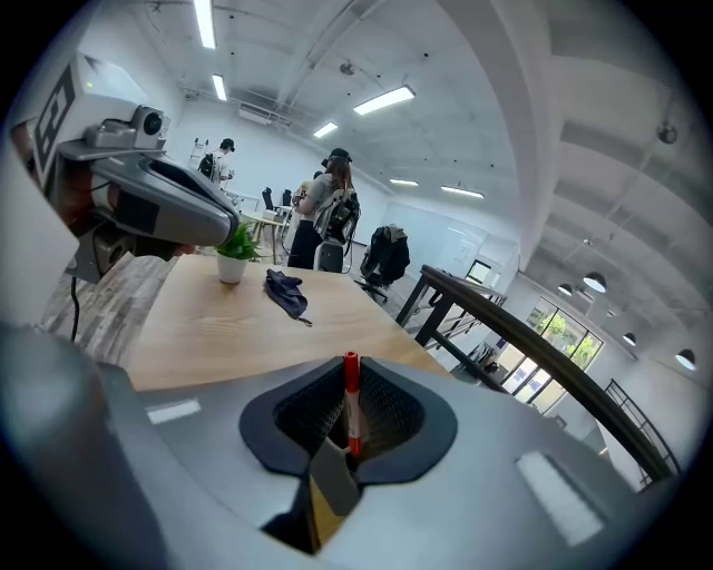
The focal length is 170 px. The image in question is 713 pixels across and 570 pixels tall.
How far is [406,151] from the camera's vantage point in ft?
12.926

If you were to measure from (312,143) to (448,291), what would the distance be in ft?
18.480

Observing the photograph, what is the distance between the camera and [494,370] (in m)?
4.569

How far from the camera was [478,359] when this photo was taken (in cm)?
481.9

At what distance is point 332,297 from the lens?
0.651 m

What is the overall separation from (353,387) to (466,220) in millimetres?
5318

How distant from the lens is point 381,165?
5.083 meters

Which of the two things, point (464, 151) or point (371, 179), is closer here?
point (464, 151)

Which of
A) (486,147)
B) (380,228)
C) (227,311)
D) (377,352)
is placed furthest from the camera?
(486,147)

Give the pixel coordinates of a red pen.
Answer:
[351,408]

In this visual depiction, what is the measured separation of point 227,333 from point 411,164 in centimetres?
589.9

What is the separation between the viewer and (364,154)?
186.62 inches

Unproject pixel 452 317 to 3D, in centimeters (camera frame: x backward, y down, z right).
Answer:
(-142.4, 36.7, 91.4)

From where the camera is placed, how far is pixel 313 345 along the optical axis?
39.5 centimetres

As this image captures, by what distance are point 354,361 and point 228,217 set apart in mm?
129

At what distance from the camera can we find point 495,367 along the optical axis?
14.974ft

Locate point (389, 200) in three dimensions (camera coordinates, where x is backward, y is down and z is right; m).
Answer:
(-6.016, -2.978, 1.303)

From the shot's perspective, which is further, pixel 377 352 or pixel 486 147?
pixel 486 147
